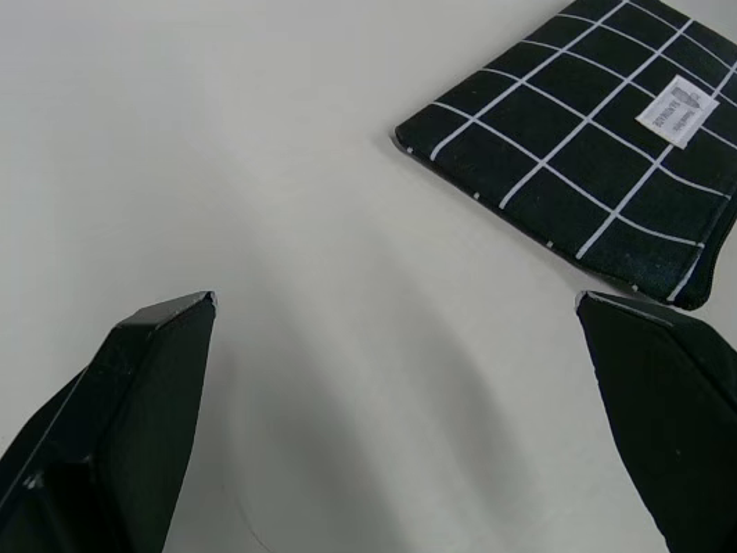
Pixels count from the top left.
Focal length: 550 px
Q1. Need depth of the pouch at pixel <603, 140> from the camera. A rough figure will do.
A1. 24 centimetres

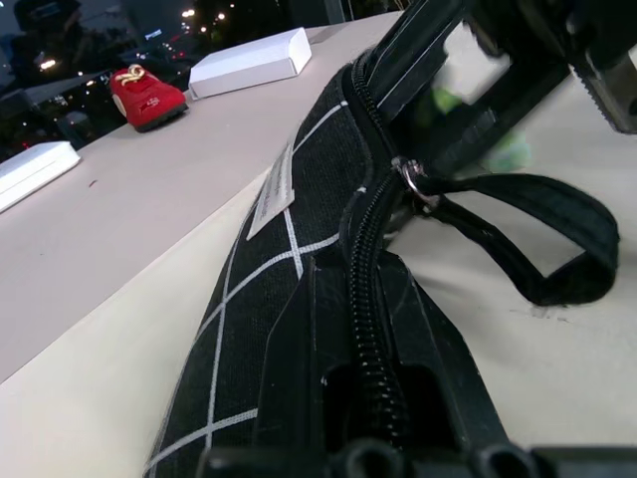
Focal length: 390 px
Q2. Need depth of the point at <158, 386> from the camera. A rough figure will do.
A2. 16 centimetres

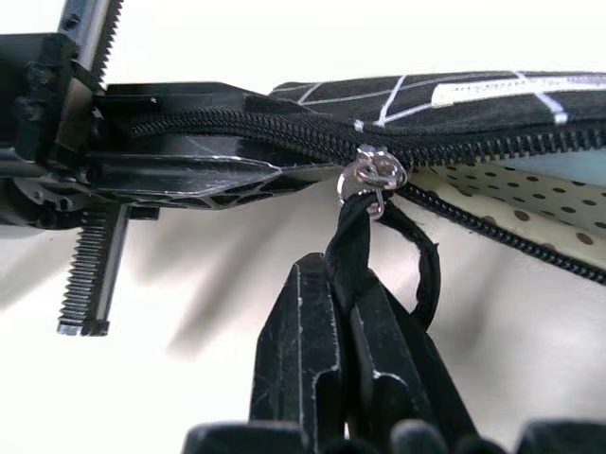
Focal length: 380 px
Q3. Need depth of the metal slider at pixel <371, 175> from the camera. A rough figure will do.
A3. 8 centimetres

